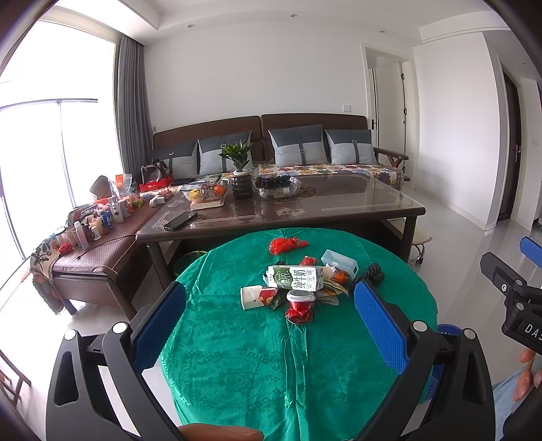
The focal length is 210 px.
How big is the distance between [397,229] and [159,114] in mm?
2686

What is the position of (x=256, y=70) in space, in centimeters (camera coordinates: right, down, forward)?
(-17.0, -179.3, 188.7)

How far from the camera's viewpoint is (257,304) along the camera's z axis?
439 mm

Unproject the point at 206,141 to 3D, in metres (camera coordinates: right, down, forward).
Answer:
(-0.703, -0.929, 2.056)

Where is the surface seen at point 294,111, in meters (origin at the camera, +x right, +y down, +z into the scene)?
(0.271, -1.333, 2.130)

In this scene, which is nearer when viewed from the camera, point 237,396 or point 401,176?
point 237,396

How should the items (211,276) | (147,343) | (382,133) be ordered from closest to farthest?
(147,343) → (211,276) → (382,133)

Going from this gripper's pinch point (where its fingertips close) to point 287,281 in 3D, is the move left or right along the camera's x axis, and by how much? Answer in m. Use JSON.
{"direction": "right", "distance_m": 0.035}

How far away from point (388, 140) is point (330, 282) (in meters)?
3.467

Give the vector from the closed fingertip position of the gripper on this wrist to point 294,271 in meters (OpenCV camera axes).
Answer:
(0.050, 0.058, 0.296)

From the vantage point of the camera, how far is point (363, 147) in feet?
6.728

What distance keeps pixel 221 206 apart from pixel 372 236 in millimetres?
918

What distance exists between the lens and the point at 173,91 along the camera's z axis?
74.80 inches

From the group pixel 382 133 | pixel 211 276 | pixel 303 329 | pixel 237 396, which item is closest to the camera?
pixel 237 396

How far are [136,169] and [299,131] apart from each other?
74.20 inches

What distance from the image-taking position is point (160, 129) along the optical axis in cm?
209.0

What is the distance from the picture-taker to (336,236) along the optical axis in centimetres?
69.5

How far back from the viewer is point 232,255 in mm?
639

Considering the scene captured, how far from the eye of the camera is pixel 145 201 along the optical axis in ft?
4.634

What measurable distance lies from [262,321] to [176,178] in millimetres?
1990

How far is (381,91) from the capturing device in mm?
2639

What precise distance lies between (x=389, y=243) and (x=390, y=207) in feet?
1.053

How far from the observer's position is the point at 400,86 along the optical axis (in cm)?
220.5

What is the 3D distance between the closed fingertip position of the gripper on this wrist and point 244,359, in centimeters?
28.3

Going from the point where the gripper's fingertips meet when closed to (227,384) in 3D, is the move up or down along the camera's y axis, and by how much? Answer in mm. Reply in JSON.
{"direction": "down", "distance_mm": 230}

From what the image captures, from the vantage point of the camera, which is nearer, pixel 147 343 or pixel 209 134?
pixel 147 343
